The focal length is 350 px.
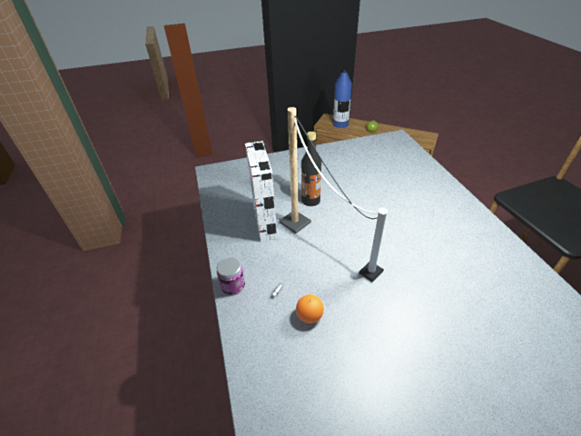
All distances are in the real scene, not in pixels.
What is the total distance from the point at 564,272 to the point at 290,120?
5.976 feet

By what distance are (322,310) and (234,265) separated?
0.292m

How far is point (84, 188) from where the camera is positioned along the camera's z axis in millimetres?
1880

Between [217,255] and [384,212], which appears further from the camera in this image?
[217,255]

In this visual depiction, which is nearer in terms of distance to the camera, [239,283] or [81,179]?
[239,283]

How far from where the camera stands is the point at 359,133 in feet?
6.364

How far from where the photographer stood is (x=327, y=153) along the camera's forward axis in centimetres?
168.1

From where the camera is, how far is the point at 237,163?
64.67 inches

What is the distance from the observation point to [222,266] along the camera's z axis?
1065 millimetres

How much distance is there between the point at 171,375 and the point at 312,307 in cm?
95.1

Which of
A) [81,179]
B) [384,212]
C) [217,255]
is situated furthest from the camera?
[81,179]

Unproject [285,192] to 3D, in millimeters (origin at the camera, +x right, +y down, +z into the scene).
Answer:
(-21, -108, 1477)

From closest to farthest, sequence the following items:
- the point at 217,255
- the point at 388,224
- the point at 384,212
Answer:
1. the point at 384,212
2. the point at 217,255
3. the point at 388,224

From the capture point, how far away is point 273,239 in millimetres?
1274

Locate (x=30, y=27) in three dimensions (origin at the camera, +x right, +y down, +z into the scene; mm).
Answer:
(-1114, -815, 1517)

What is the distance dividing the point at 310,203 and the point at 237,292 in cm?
47.8

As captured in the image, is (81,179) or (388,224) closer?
(388,224)

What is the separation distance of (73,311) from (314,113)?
195.5 cm

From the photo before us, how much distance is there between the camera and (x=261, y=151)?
1.169m

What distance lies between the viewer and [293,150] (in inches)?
43.71

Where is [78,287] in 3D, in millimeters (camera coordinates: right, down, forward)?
(-1166, 382, 1947)

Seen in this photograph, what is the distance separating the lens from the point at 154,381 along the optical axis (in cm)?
155.7

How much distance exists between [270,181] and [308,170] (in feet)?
0.772
